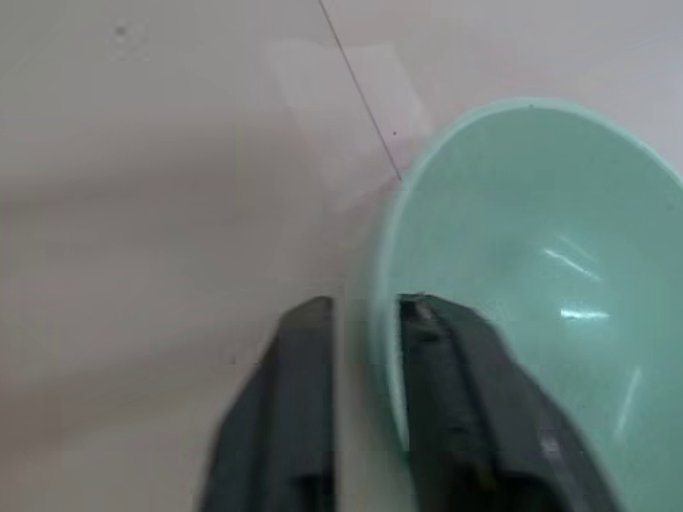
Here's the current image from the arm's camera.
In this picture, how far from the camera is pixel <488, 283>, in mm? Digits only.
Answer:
162
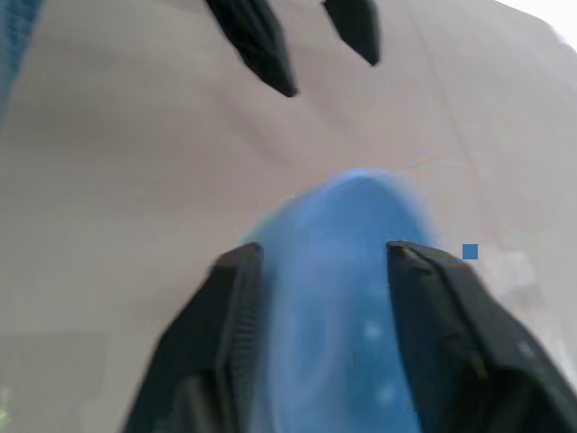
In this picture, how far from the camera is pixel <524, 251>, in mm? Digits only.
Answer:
363
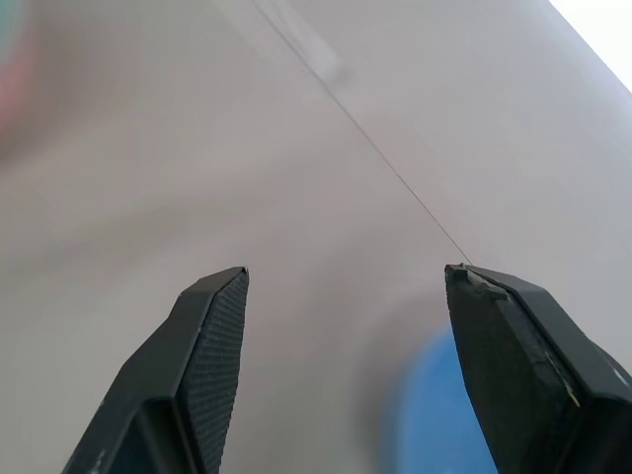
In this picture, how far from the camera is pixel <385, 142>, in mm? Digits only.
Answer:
296
